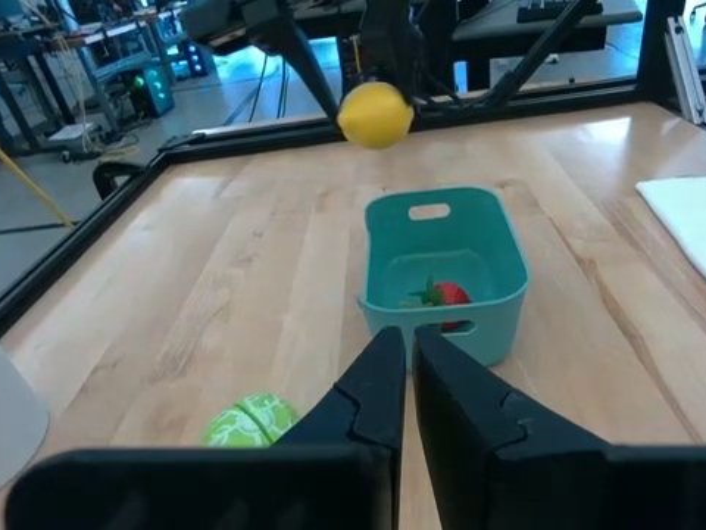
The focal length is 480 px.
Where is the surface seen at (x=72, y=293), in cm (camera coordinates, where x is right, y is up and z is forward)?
(-26.9, -2.8, 46.2)

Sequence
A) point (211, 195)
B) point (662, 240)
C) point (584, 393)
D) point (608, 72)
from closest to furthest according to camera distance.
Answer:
point (584, 393)
point (662, 240)
point (211, 195)
point (608, 72)

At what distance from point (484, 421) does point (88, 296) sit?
47.0cm

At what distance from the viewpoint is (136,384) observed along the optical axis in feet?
1.11

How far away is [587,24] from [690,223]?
0.69 meters

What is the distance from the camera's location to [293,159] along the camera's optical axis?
69.0 cm

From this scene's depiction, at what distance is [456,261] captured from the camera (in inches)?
15.51

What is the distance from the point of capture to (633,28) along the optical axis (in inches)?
34.85

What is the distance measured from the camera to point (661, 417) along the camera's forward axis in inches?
9.72

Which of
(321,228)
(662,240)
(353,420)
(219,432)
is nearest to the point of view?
(353,420)

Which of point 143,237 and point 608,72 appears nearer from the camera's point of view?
point 143,237

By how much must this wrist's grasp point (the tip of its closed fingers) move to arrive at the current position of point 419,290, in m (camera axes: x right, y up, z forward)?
(0.038, 0.000, 0.255)

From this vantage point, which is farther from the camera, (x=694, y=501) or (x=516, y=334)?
(x=516, y=334)

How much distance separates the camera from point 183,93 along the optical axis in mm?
5532

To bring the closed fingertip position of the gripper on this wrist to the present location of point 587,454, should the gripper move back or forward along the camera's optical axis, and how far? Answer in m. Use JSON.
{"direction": "back", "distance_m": 0.071}

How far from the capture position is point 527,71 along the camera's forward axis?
0.67 meters

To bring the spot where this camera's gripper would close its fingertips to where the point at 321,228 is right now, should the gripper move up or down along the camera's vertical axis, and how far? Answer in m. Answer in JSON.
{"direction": "up", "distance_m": 0.058}

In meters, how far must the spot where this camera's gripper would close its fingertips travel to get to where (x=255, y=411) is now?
0.16

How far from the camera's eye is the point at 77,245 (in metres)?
0.54

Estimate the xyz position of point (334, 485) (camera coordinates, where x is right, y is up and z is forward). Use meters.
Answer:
(-0.001, -0.017, 0.036)

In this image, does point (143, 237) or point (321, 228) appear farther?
point (143, 237)

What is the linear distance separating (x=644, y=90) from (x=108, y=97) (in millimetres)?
4725

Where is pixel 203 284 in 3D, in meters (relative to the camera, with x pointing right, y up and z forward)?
(-0.136, -0.018, 0.439)

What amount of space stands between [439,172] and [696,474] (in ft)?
1.82

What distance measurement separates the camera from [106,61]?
4.40 metres

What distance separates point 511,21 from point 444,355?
3.644ft

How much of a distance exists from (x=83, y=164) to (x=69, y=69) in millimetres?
802
